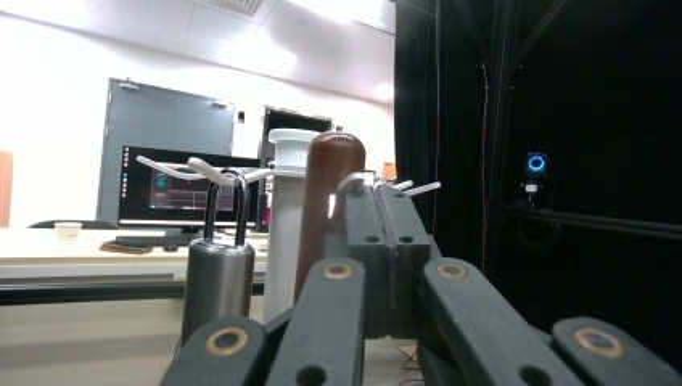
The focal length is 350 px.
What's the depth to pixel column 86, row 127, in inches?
Somewhere near 134.5 inches.
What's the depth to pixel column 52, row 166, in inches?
Somewhere near 129.1 inches.
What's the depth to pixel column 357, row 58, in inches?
Somewhere near 150.0 inches.
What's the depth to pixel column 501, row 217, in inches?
Somewhere near 53.1 inches.
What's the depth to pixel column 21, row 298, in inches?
Somewhere near 31.2 inches.
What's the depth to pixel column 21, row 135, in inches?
Somewhere near 124.5 inches.
